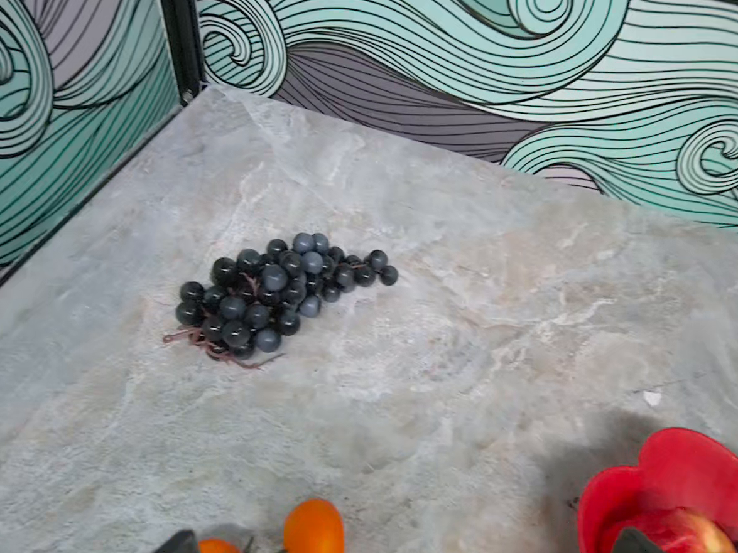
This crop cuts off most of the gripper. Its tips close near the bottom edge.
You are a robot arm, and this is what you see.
fingertip plane to the apple at (693, 540) ... 9 centimeters
lateral correction for the apple at (693, 540) ... right
